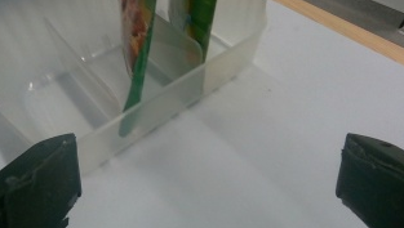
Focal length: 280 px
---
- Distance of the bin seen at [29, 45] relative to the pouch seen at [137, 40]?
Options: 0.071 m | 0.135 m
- 0.135 m
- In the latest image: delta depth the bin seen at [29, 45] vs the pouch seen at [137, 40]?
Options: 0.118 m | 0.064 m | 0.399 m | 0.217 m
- 0.064 m
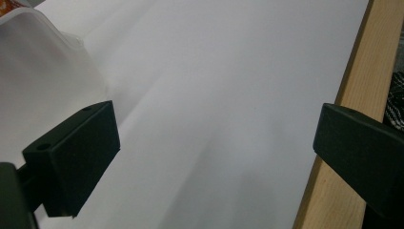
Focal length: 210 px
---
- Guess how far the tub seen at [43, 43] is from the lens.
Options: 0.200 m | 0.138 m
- 0.138 m
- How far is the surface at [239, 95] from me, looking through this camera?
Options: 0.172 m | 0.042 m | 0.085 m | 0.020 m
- 0.172 m
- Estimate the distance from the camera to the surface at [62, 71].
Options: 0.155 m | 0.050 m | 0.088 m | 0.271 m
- 0.155 m
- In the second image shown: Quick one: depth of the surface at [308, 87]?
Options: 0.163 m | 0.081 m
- 0.163 m
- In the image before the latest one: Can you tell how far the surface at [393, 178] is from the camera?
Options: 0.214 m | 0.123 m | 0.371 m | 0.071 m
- 0.071 m
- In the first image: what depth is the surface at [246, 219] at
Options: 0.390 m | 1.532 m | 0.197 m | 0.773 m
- 0.197 m
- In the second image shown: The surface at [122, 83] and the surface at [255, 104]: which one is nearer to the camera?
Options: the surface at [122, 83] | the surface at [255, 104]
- the surface at [255, 104]
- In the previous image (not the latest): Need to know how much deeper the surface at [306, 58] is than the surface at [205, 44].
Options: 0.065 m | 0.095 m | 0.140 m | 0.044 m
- 0.095 m
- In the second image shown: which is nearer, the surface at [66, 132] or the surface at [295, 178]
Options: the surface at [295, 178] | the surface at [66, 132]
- the surface at [66, 132]
